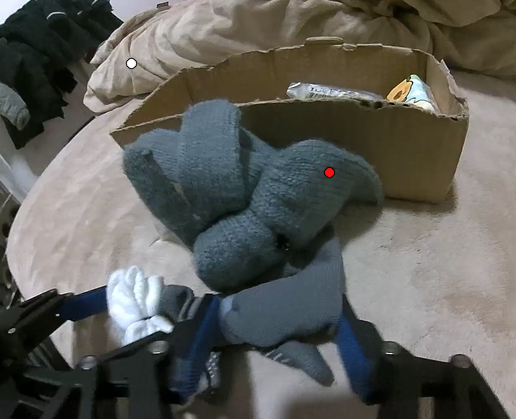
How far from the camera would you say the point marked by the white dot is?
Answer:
48.3 cm
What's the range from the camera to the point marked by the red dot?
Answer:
10.4 cm
